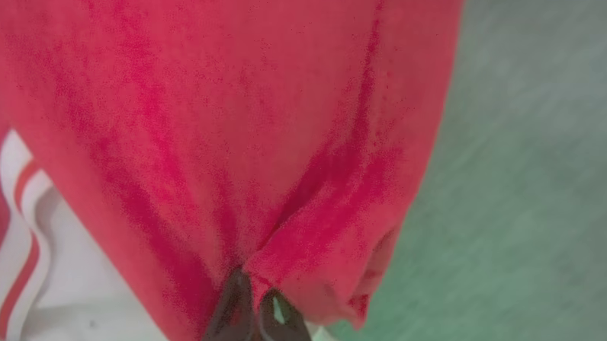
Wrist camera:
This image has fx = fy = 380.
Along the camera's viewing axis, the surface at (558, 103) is 4.2 inches out.
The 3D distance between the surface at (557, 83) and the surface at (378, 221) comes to 2.2 inches.
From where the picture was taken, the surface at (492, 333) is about 4.7 inches away.
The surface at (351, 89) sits 3.8 inches from the camera.
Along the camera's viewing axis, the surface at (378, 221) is 3.8 inches out.
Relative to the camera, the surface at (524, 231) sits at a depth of 4.4 inches.
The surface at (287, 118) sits 3.8 inches from the camera.
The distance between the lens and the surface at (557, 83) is 4.1 inches.
